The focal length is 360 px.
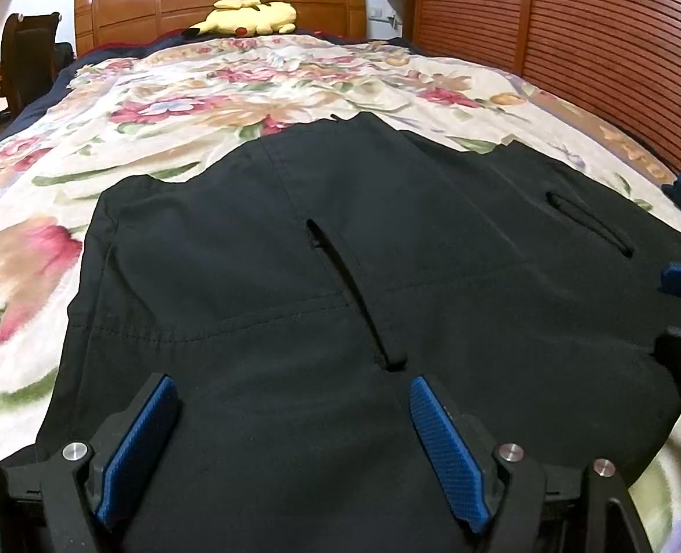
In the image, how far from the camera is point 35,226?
0.726 ft

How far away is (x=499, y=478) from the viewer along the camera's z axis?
6.8 centimetres

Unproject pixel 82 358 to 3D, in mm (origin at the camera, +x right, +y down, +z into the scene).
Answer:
(-101, 32, 113)

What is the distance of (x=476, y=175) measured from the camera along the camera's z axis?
0.24 metres

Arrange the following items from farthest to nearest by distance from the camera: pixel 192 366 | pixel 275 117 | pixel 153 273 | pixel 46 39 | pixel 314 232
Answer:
1. pixel 46 39
2. pixel 275 117
3. pixel 314 232
4. pixel 153 273
5. pixel 192 366

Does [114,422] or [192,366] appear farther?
[192,366]

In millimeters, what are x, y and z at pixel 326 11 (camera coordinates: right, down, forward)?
(-19, -1297, 1412)

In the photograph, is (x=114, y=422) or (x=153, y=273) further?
(x=153, y=273)

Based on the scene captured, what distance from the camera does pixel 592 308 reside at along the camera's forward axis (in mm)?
156

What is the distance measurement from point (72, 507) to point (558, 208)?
30.3cm

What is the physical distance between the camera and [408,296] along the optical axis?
0.497 feet

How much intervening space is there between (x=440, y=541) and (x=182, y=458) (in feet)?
0.26

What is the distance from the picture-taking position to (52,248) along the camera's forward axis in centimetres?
20.2

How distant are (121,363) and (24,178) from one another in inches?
14.78

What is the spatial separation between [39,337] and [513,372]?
235 mm

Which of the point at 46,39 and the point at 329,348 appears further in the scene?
the point at 46,39

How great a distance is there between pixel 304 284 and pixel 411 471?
3.43 inches

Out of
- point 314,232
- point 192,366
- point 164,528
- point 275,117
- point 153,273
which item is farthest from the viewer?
point 275,117

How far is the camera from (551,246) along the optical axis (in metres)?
0.19

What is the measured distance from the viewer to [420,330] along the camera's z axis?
0.458 ft

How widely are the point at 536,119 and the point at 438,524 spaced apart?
0.72 metres

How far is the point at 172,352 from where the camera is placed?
12.4 cm

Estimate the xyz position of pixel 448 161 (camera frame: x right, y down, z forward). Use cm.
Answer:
(8.2, -8.5, 25.0)
